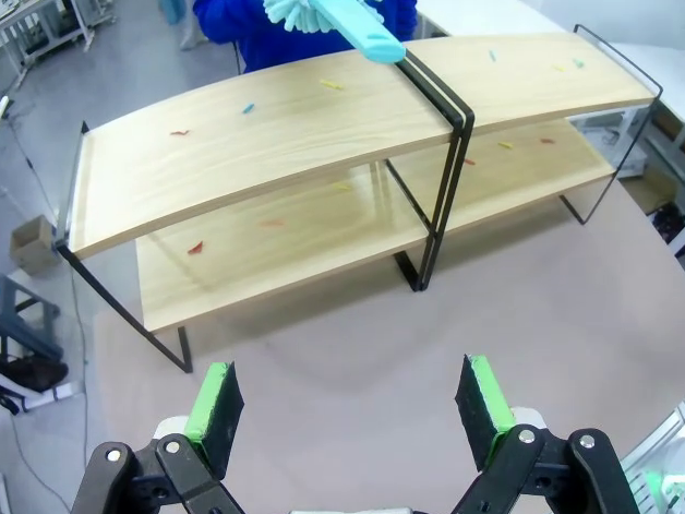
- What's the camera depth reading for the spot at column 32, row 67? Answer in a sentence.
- The depth of the spot at column 32, row 67 is 3.308 m.
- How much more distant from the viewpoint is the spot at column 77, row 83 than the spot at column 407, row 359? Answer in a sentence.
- The extra depth of the spot at column 77, row 83 over the spot at column 407, row 359 is 2.243 m.
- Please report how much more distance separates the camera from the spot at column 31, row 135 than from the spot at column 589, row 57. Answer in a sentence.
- In this image, the spot at column 31, row 135 is behind the spot at column 589, row 57 by roughly 1.996 m.
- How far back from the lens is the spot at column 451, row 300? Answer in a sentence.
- In camera coordinates, the spot at column 451, row 300 has a depth of 0.650 m.
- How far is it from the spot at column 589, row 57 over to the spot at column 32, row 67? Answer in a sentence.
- distance from the spot at column 589, row 57 to the spot at column 32, row 67 is roughly 5.380 m
